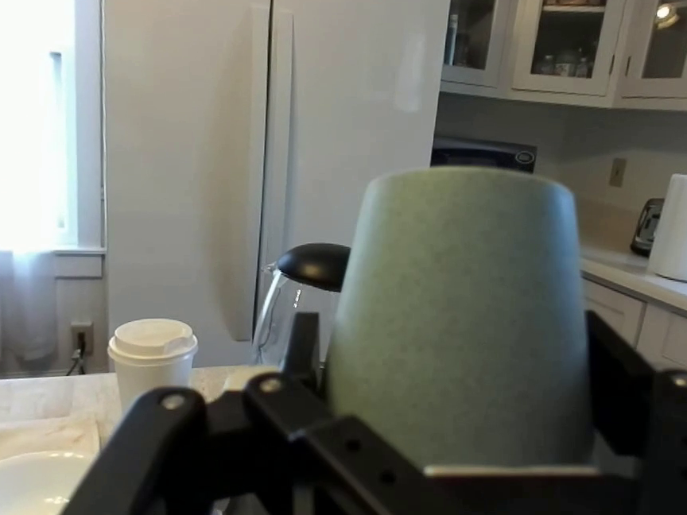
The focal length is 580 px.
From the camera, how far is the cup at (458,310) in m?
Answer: Roughly 0.12 m.
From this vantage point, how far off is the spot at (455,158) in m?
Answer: 1.97 m or so.
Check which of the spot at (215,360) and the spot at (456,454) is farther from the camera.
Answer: The spot at (215,360) is the more distant one.
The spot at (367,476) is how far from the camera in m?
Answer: Around 0.09 m.
